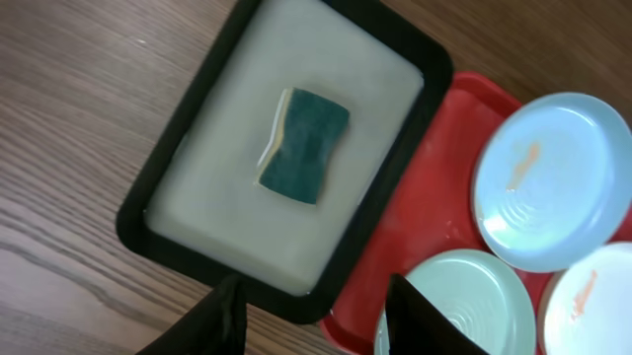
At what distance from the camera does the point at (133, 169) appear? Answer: 0.271 metres or so.
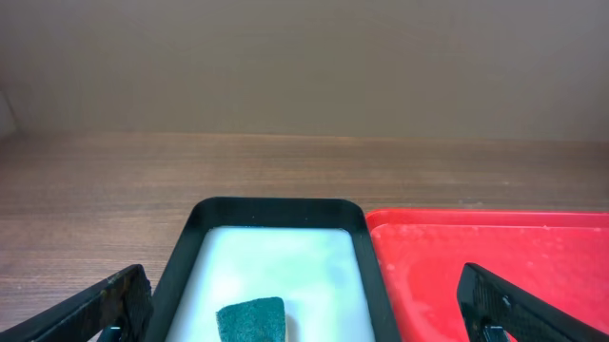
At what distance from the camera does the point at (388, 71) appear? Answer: 0.570 metres or so.
